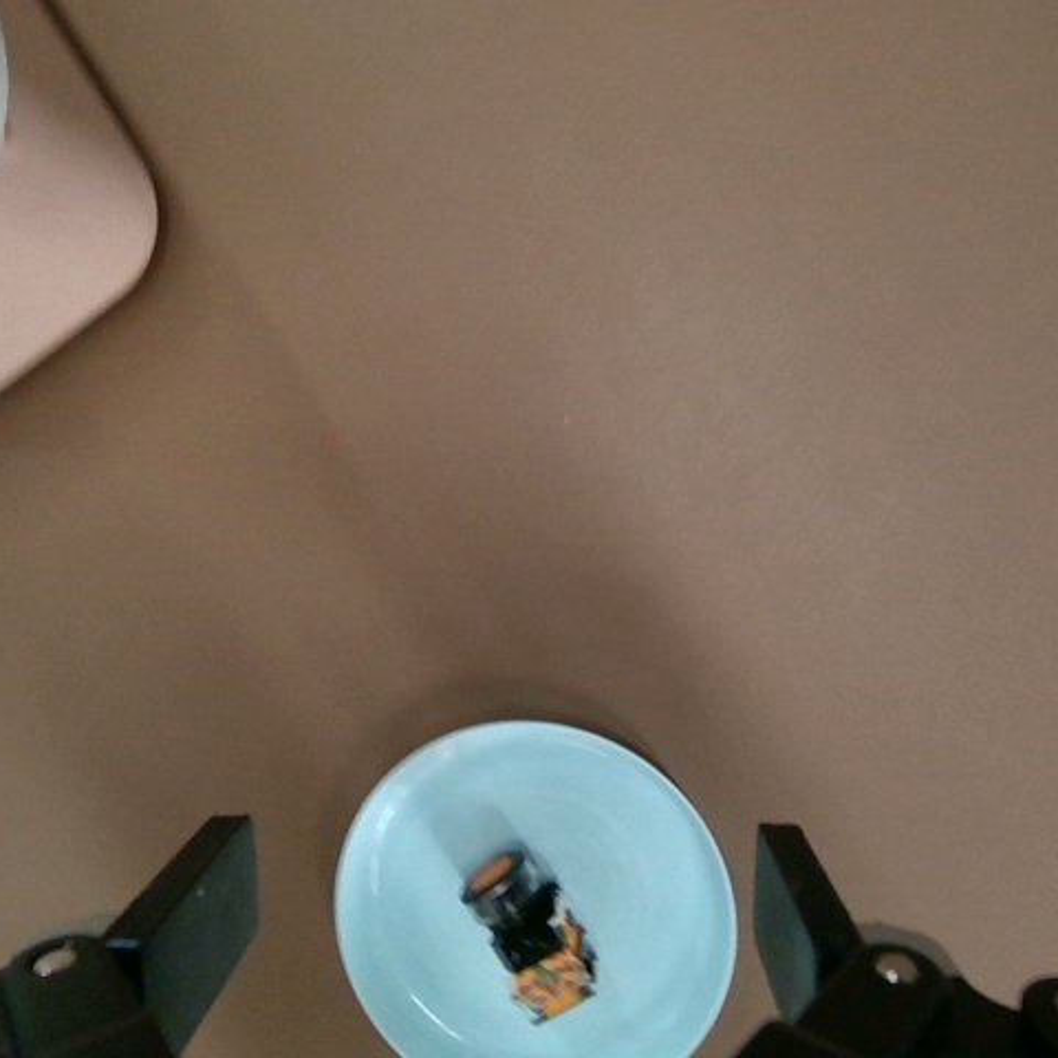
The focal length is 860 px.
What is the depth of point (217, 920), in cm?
13.3
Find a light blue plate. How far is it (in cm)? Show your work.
Position in the image: (600, 816)
Opposite edges: (336, 889), (730, 889)
Span in the image = 730 - 336 = 394 px
True span ≈ 18.3 cm
Distance = focal length · true span / span in the image = 860 · 18.3 / 394 = 39.9 cm
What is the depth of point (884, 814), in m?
0.384
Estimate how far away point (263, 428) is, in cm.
41.1
